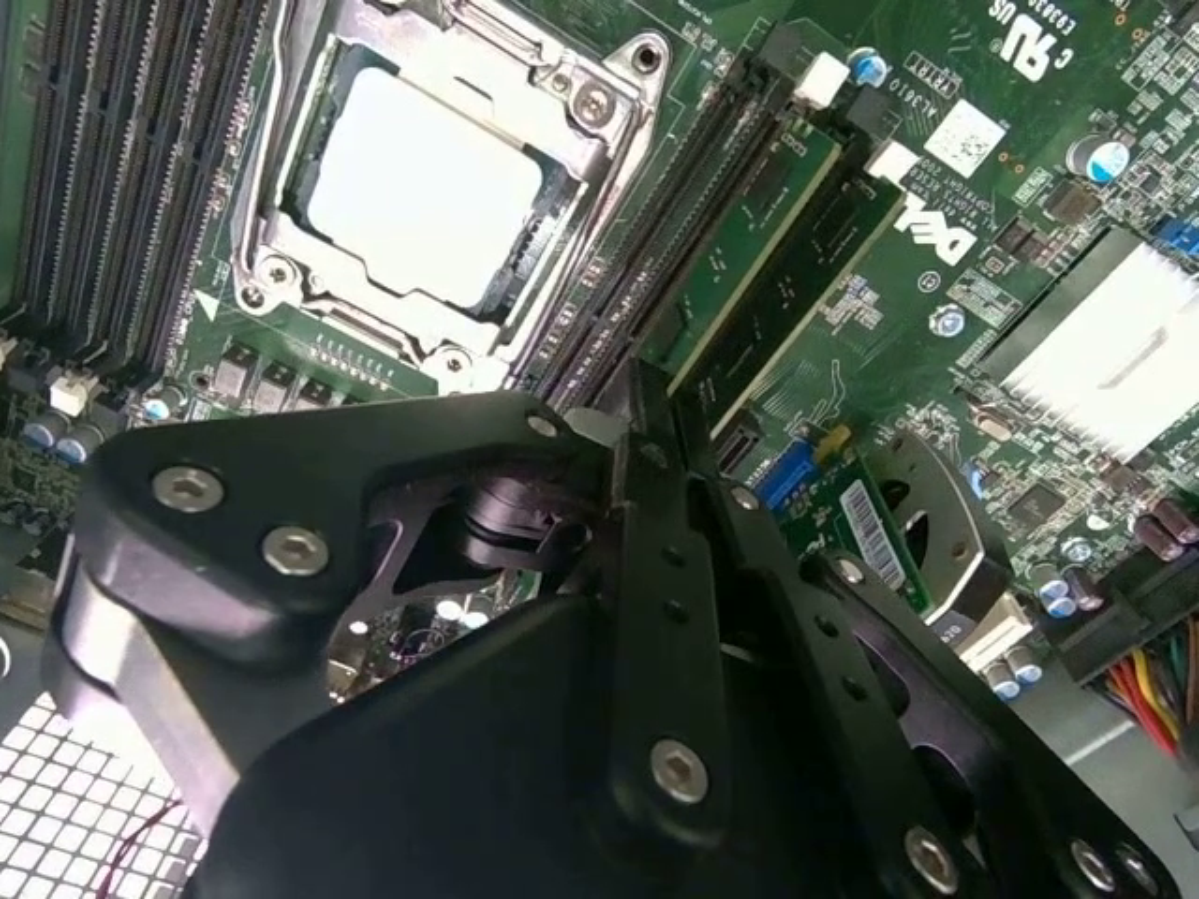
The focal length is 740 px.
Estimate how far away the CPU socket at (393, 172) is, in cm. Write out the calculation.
Real span ≈ 7.7 cm
Edge pixels: (262, 140), (603, 225)
Span in pixels = √((603 - 262)² + (225 - 140)²) = 351 px
Distance from the camera = focal length · real span / span in pixels = 740 · 7.7 / 351 = 16.2 cm
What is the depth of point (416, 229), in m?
0.166
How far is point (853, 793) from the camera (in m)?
0.069
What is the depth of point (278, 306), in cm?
18.5
